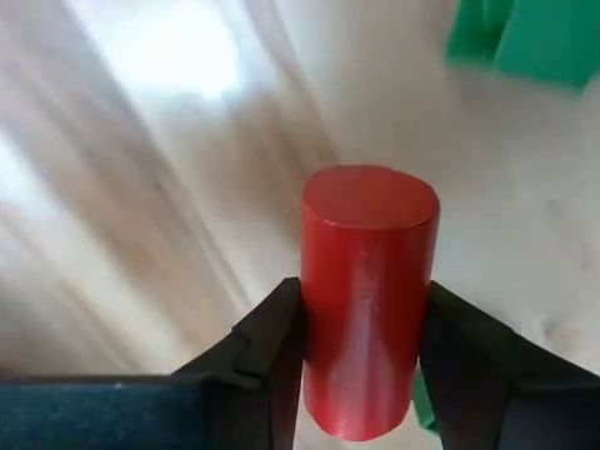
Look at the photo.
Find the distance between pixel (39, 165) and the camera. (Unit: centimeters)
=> 11.3 centimetres
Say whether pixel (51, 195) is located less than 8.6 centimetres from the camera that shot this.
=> no
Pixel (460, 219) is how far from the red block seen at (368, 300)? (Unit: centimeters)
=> 5.8 centimetres
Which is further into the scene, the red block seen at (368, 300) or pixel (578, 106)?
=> pixel (578, 106)
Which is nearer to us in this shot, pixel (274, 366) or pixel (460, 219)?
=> pixel (274, 366)
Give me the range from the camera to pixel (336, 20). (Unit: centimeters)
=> 9.7 centimetres
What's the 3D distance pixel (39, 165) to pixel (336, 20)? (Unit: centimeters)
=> 8.8 centimetres
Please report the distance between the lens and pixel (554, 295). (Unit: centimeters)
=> 13.4 centimetres
